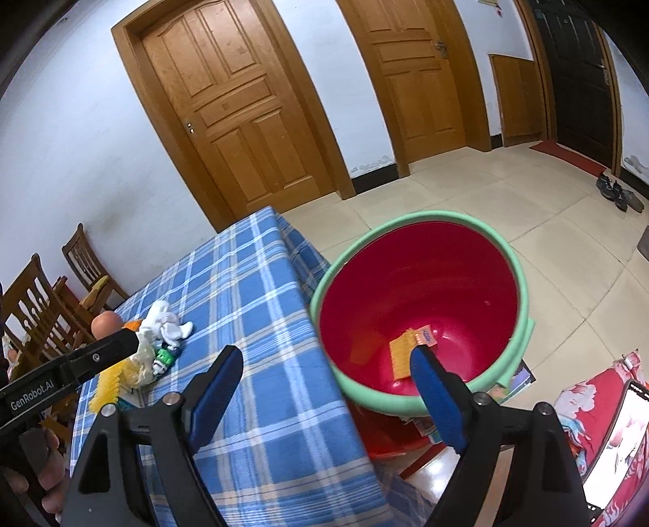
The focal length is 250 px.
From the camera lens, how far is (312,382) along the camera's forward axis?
0.187 meters

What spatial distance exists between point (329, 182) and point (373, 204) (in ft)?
1.507

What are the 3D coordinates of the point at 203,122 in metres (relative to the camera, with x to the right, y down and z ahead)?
(-0.840, -1.096, 1.303)

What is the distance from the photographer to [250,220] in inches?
18.36

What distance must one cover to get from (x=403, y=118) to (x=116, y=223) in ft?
7.474

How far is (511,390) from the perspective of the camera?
0.318m

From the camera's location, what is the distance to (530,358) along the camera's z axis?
1.792 ft

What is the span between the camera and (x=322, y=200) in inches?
70.47

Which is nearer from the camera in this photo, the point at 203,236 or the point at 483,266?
the point at 483,266

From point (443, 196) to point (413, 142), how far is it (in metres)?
0.698

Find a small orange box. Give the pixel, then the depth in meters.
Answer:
(426, 337), 0.410 meters

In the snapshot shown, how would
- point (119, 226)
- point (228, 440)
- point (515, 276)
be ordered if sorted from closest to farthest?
point (228, 440)
point (515, 276)
point (119, 226)

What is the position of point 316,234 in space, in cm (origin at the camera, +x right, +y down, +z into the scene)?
(-4.9, -28.1, 146.7)

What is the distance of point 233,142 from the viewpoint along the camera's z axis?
1.449m

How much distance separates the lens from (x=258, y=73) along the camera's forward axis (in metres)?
1.171

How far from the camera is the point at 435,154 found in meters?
1.764

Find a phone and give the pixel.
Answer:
[625, 438]

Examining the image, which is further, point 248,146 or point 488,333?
point 248,146

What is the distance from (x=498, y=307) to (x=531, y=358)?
540 millimetres
